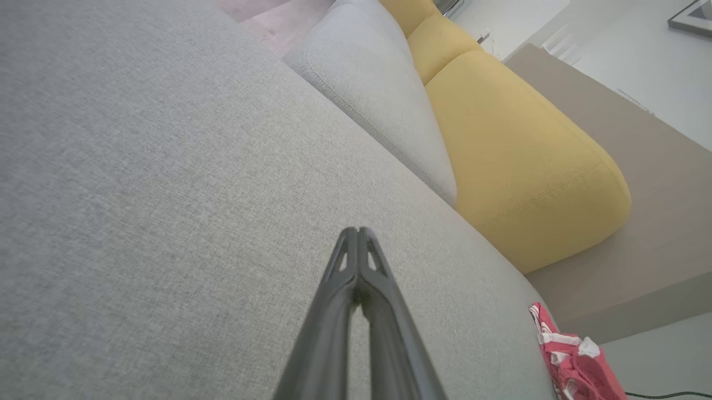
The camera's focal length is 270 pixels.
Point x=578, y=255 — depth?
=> 786 millimetres
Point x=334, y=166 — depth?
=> 292 millimetres
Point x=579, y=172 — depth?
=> 622 millimetres
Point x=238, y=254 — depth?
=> 171 millimetres
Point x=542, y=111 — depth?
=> 802 millimetres
